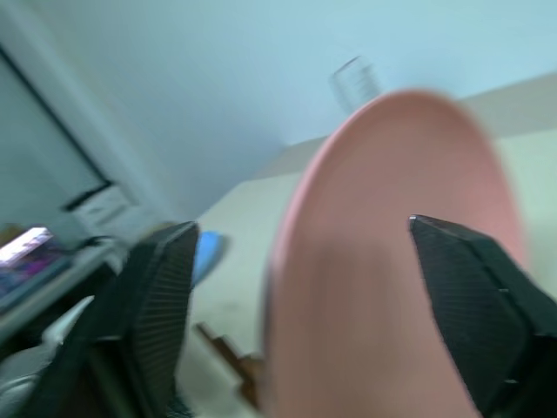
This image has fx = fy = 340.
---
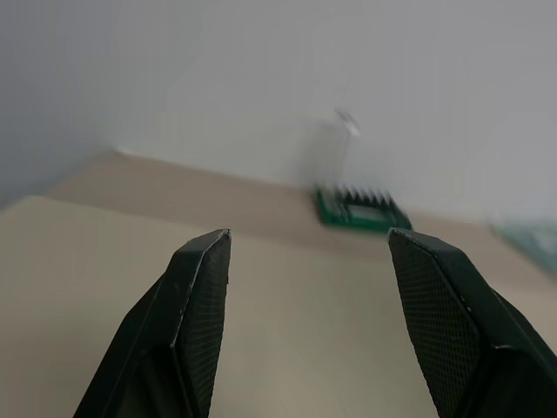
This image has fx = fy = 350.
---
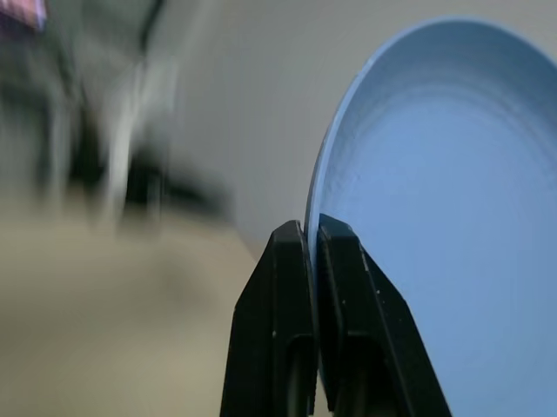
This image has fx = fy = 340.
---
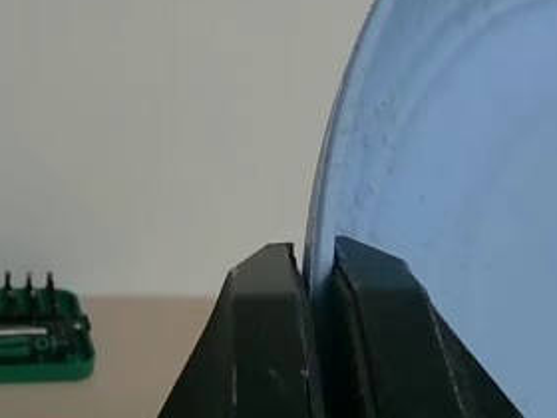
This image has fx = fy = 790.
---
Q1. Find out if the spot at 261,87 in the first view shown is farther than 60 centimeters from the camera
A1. Yes

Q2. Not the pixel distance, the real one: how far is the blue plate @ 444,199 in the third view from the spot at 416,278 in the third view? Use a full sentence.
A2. Measured in 3D, the distance from the blue plate @ 444,199 in the third view to the spot at 416,278 in the third view is 3.5 centimeters.

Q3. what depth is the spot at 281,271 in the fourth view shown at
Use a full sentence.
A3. Looking through the camera, the spot at 281,271 in the fourth view shown is about 8.2 centimeters away.

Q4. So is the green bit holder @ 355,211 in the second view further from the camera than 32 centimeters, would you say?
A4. Yes

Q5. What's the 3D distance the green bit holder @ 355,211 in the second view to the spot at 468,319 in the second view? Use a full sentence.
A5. The straight-line distance between the green bit holder @ 355,211 in the second view and the spot at 468,319 in the second view is 49.3 centimeters.

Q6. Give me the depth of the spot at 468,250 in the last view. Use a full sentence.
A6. The estimated depth of the spot at 468,250 in the last view from the camera is 12.9 centimeters.

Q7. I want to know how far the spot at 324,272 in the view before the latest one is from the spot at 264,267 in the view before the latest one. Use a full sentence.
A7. The 3D distance between the spot at 324,272 in the view before the latest one and the spot at 264,267 in the view before the latest one comes to 1.3 centimeters.

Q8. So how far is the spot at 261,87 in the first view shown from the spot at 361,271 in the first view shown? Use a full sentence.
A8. The Euclidean distance from the spot at 261,87 in the first view shown to the spot at 361,271 in the first view shown measures 90.6 centimeters.

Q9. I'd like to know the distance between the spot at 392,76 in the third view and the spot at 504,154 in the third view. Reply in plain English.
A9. Straight-line distance, the spot at 392,76 in the third view to the spot at 504,154 in the third view: 7.3 centimeters.

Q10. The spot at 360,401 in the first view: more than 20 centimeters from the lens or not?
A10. No

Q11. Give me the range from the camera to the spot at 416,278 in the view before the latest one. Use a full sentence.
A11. In camera coordinates, the spot at 416,278 in the view before the latest one has a depth of 12.4 centimeters.

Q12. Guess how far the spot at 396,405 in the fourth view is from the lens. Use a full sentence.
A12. The distance from the camera to the spot at 396,405 in the fourth view comes out to 6.8 centimeters.

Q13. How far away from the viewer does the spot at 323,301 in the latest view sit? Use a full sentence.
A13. The distance between the lens and the spot at 323,301 in the latest view is 8.6 centimeters.

